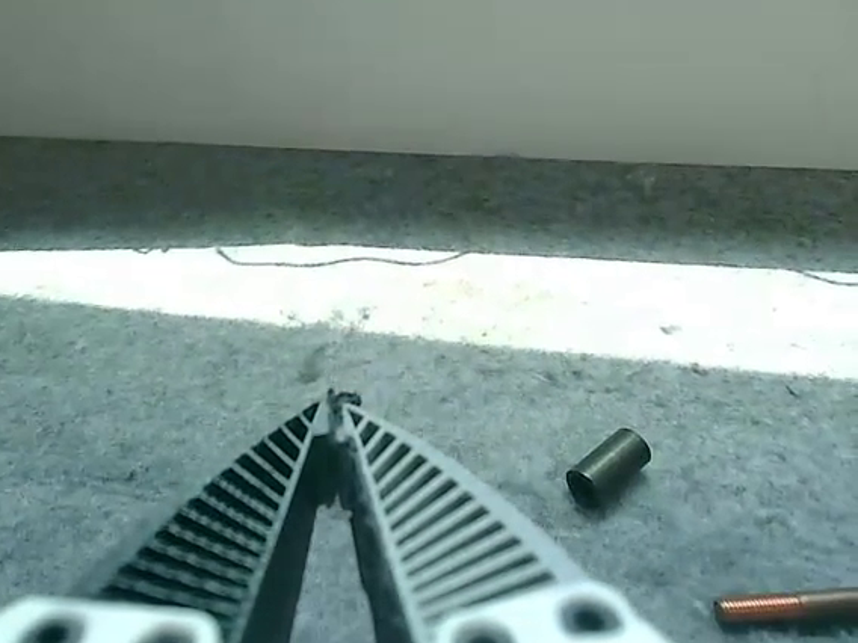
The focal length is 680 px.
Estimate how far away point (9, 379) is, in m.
0.343
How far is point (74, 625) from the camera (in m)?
0.073
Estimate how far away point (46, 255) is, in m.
0.420
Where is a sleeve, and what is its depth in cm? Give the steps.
Pixel: (608, 468)
Edge pixels: (575, 501), (641, 436)
Apparent size = √((641 - 575)² + (501 - 436)²) = 93 px
True size ≈ 3.9 cm
Depth = focal length · true size / apparent size = 680 · 3.9 / 93 = 28.5 cm
